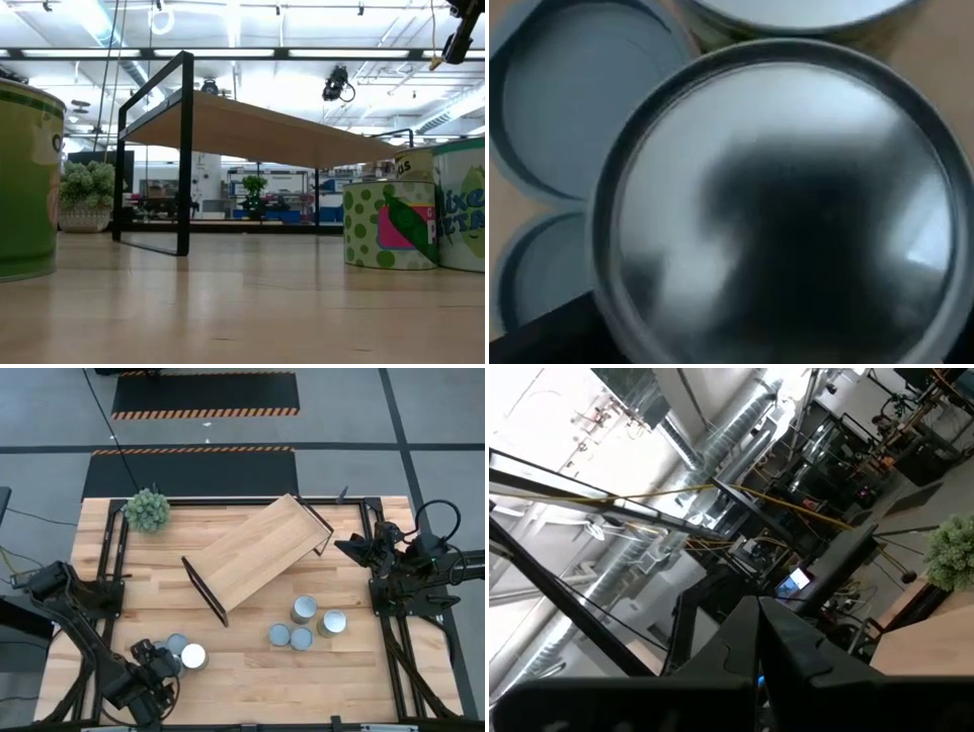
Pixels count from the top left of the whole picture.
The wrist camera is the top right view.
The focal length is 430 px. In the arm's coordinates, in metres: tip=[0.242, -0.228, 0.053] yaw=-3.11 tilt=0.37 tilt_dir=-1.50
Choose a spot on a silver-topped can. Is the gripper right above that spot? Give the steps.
Silver-topped can: at (787, 225)
Going straight down, the gripper lands at: (795, 290)
Gap right in the picture ≈ -0.003 m
Gap up in the picture ≈ 0.017 m
Picture right, in the arm's axes = (cos(yaw), sin(yaw)) = (cos(-3.11), sin(-3.11)) = (-1.000, -0.032)
Picture up, in the arm's axes = (-sin(yaw), cos(yaw)) = (0.032, -1.000)
Move = gap right × picture right + gap up × picture up = -0.003 × (-1.000, -0.032) + 0.017 × (0.032, -1.000) = (0.004, -0.017) m
Target = tip + move = (0.242, -0.228) + (0.004, -0.017) = (0.246, -0.245) m
Length of the move = √(0.004² + (-0.017)²) = 0.017 m
Lined up (within 0.02 m)? 0.017 < 0.02, so yes
